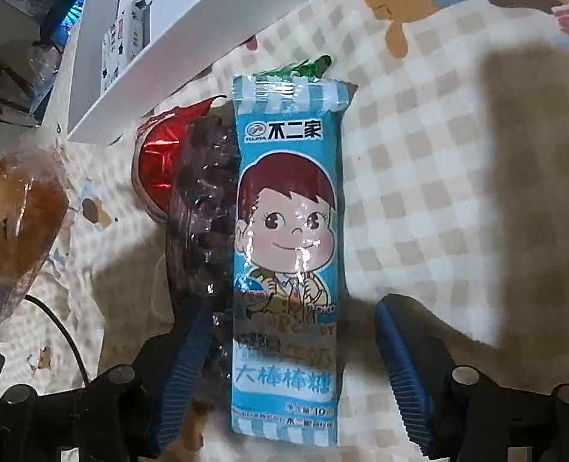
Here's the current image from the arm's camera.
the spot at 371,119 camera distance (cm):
10.9
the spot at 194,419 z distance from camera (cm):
14.5
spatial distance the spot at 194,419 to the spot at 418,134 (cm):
14.3
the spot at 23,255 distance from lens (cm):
11.6
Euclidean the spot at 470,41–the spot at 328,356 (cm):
10.7
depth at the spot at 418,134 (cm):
9.8
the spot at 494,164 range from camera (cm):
8.1
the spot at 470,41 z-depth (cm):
8.2
